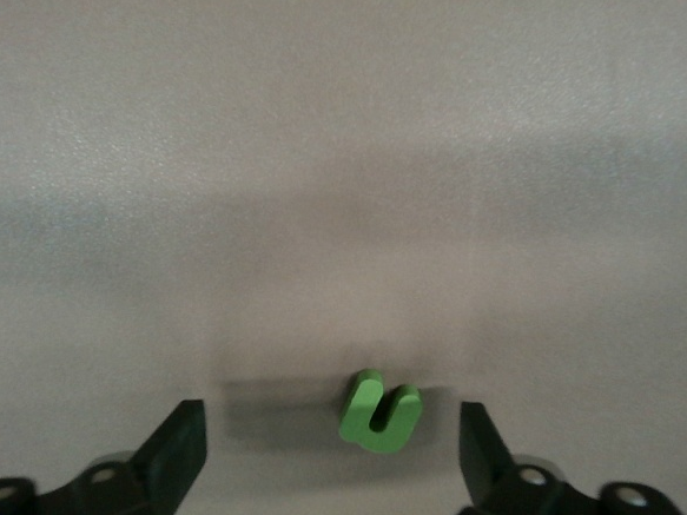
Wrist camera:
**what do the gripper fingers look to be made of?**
Black plastic or metal, with metal screws

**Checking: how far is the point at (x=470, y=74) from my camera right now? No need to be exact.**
~14cm

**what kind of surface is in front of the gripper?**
A plain, light grey surface with a slight sheen.

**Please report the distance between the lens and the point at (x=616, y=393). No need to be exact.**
~16cm

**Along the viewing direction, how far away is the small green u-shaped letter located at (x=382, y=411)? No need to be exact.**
~16cm

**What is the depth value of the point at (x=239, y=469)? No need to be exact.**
~16cm

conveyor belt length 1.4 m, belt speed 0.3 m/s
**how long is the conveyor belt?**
1.4 m

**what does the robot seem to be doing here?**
It seems to be lining up its open gripper to pick up a small object.

